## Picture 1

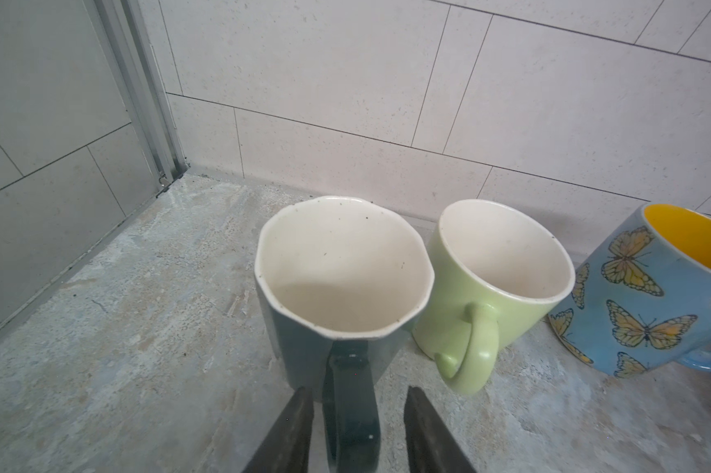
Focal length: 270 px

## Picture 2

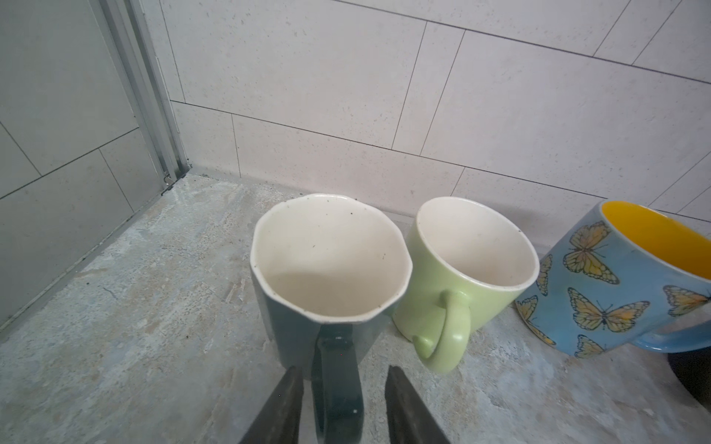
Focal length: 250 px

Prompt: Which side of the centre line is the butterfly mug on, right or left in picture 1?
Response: Right

